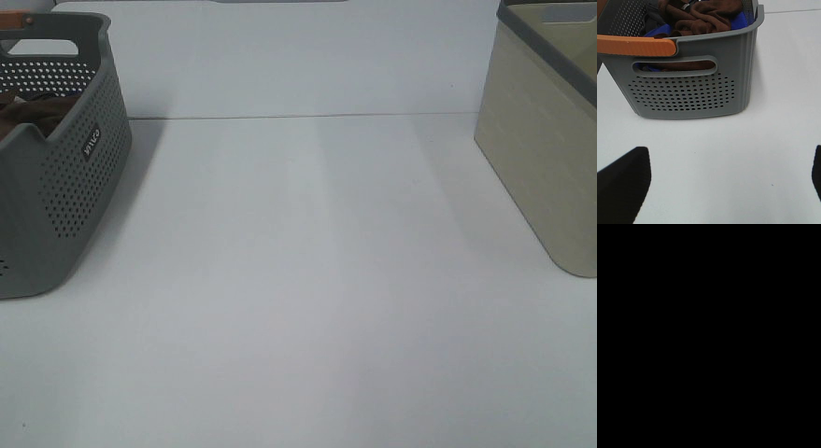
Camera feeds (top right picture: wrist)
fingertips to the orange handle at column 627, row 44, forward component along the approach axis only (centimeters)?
20 cm along the approach axis.
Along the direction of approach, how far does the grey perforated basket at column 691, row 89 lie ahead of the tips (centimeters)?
25 cm more.
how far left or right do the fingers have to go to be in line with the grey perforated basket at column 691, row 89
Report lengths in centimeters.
Just about 6 cm left.
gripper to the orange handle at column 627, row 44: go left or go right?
Left, as far as I can tell.
